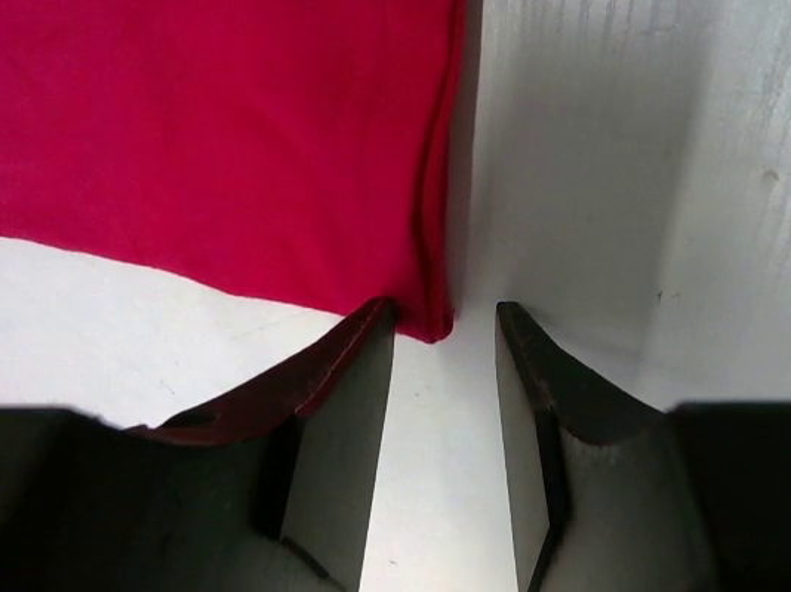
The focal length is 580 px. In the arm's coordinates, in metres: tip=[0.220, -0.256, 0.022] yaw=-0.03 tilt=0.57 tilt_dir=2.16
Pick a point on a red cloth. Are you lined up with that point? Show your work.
Red cloth: pixel (228, 55)
Where the gripper would land: (451, 302)
Gap right in the picture ≈ -0.056 m
Gap up in the picture ≈ 0.061 m
Picture right, in the arm's axes = (cos(yaw), sin(yaw)) = (cos(-0.03), sin(-0.03)) = (1.000, -0.030)
Picture up, in the arm's axes = (-sin(yaw), cos(yaw)) = (0.030, 1.000)
Move = gap right × picture right + gap up × picture up = -0.056 × (1.000, -0.030) + 0.061 × (0.030, 1.000) = (-0.054, 0.063) m
Target = tip + move = (0.220, -0.256) + (-0.054, 0.063) = (0.166, -0.193) m
Distance to move = √((-0.054)² + 0.063²) = 0.083 m
Lined up (within 0.02 m)? 0.083 ≥ 0.02, so no
